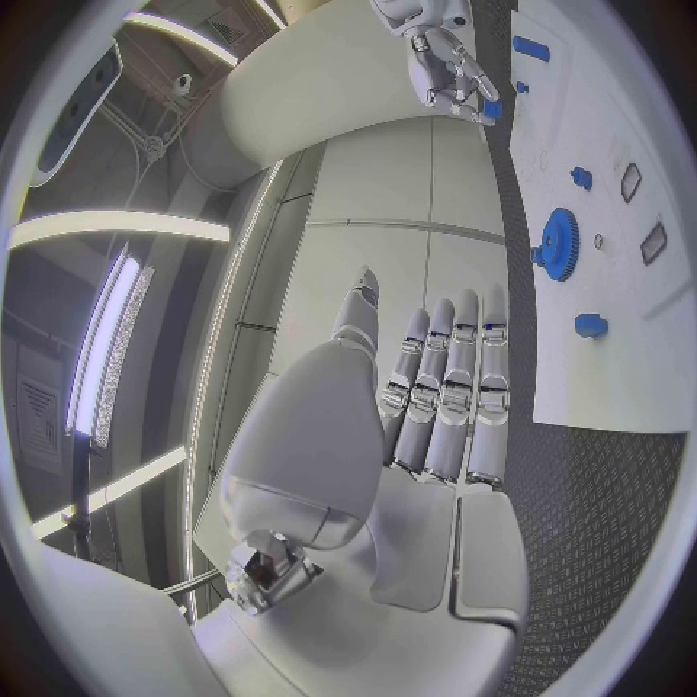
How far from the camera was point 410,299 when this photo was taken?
1060 millimetres

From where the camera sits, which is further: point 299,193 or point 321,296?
point 299,193

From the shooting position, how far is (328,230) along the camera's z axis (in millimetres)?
1368

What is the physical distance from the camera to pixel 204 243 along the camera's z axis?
5.731 ft

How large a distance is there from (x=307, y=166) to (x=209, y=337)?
2171 millimetres

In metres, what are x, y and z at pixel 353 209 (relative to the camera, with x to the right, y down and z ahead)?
(0.020, -0.818, 1.305)

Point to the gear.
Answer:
(555,237)

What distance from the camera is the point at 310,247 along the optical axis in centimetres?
141.1

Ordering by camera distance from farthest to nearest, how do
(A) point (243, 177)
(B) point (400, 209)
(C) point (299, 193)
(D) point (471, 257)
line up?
1. (C) point (299, 193)
2. (A) point (243, 177)
3. (B) point (400, 209)
4. (D) point (471, 257)

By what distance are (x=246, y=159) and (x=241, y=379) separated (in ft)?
6.130

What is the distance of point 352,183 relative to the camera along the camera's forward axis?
4.424 feet

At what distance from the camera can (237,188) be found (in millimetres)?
1987

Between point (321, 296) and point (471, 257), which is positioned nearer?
point (471, 257)

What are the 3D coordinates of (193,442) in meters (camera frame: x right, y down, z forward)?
(-1.365, 0.649, 1.317)

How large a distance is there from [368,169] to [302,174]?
144.7 centimetres

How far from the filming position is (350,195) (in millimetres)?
1337

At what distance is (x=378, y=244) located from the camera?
3.902 feet

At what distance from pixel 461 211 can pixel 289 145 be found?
136.8 centimetres
